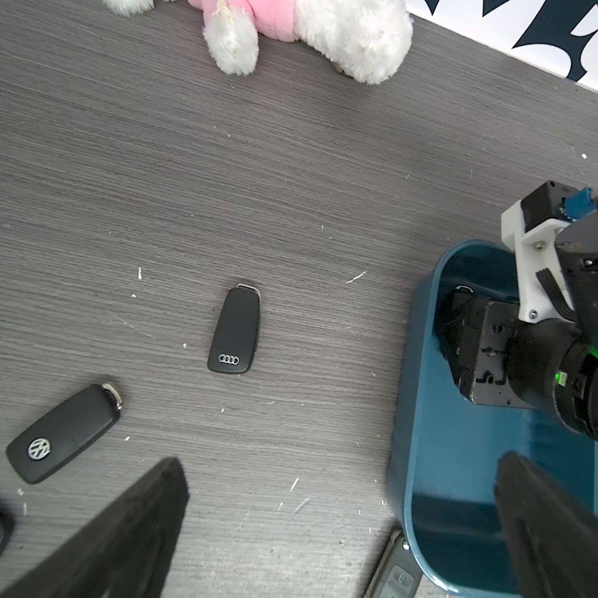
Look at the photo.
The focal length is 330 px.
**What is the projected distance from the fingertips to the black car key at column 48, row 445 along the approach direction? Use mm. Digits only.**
95

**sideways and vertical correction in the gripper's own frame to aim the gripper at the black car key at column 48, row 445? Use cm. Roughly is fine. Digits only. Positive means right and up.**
-19, -10

